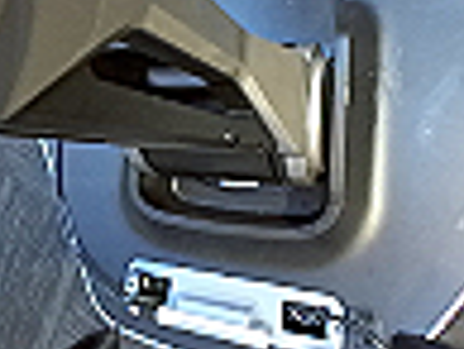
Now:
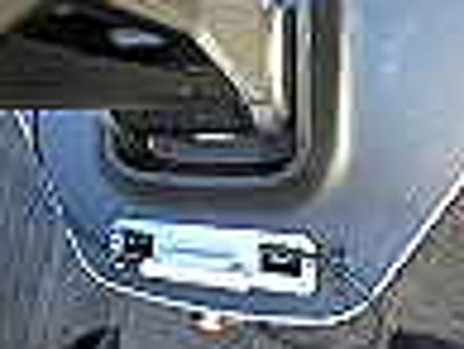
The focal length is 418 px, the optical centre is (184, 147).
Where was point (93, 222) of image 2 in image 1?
[108, 261]
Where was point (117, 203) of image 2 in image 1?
[134, 243]
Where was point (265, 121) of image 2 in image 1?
[298, 173]
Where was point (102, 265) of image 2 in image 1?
[114, 307]
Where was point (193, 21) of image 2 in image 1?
[239, 66]
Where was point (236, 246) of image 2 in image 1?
[258, 300]
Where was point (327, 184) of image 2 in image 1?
[358, 243]
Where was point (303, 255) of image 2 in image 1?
[330, 317]
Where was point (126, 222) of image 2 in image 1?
[143, 264]
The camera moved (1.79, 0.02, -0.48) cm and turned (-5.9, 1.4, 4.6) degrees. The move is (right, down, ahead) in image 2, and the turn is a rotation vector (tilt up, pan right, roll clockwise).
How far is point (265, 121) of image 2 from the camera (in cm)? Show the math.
Same point in image 1: (298, 173)
Lens distortion: small
Without the rotation = (298, 173) rotated by (5.9, -1.4, -4.6) degrees = (287, 121)
Shift in x = 287 - 265 = 22 px
Pixels from centre = 287 - 184 = 103 px
Depth = (focal length * move right - pixels from centre * move ahead) / shift = (418 * 1.79 - 103 * (-0.48)) / 22 = (748.22 - (-49.44)) / 22 = 797.66 / 22 = 36.3 cm
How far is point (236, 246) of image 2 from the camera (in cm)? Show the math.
Same point in image 1: (258, 300)
Lens distortion: small
Without the rotation = (258, 300) rotated by (5.9, -1.4, -4.6) degrees = (255, 247)
Shift in x = 255 - 236 = 19 px
Pixels from centre = 255 - 184 = 71 px
Depth = (focal length * move right - pixels from centre * move ahead) / shift = (418 * 1.79 - 71 * (-0.48)) / 19 = (748.22 - (-34.08)) / 19 = 782.3 / 19 = 41.2 cm
